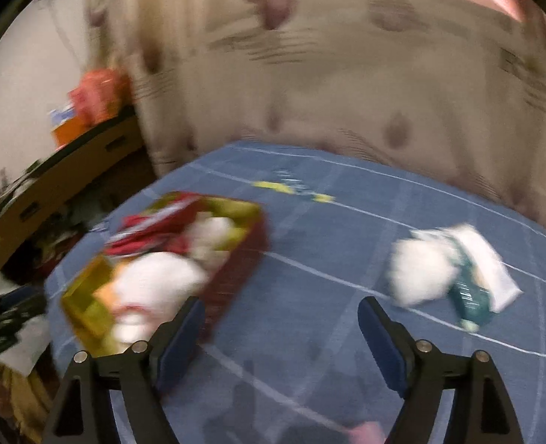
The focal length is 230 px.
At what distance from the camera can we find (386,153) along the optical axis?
0.371m

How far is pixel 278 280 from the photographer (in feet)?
0.762

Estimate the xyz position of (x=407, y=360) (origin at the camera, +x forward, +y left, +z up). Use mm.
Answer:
(57, -45, -46)

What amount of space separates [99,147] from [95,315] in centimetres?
70.7

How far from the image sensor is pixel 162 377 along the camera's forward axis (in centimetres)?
5.6

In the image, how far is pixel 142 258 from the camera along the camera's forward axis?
193 millimetres

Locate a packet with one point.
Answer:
(480, 279)

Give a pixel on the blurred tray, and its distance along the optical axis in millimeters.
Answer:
(242,268), 226 millimeters

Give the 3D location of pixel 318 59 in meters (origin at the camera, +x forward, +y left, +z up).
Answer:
(0.332, -0.078, 0.292)

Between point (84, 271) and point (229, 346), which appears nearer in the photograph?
point (229, 346)

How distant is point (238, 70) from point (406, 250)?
51.5 centimetres

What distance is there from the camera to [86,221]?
2.679 ft

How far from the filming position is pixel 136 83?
19.70 inches

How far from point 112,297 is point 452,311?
0.340 meters

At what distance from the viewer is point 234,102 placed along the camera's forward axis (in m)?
0.526

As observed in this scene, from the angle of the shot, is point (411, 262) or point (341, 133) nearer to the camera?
point (411, 262)

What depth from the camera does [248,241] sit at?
23.0cm

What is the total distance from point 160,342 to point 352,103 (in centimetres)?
42.4
